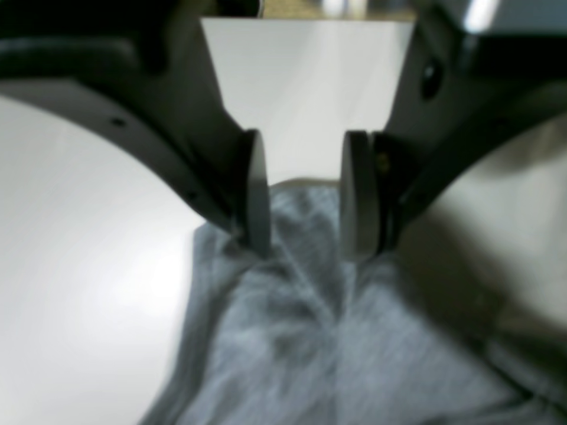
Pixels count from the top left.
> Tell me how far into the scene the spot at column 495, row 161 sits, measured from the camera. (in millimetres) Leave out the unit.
161
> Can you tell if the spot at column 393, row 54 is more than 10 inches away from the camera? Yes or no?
No.
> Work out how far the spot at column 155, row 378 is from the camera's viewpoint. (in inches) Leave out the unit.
9.6
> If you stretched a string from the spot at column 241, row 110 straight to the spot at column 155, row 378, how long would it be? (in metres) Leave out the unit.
0.201
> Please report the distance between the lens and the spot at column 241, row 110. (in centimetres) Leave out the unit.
20.3
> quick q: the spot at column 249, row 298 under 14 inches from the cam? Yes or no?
Yes.
